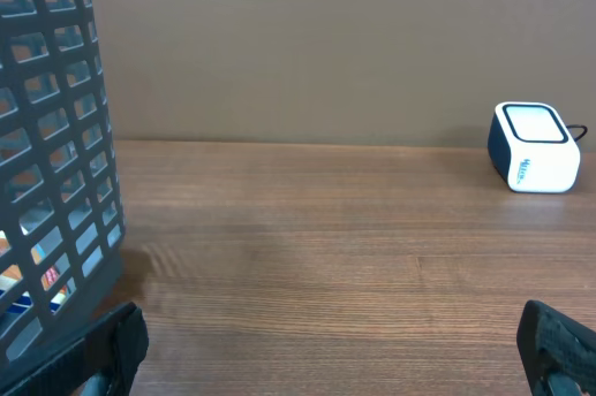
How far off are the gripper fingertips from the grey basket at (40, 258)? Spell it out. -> Twenty-four centimetres
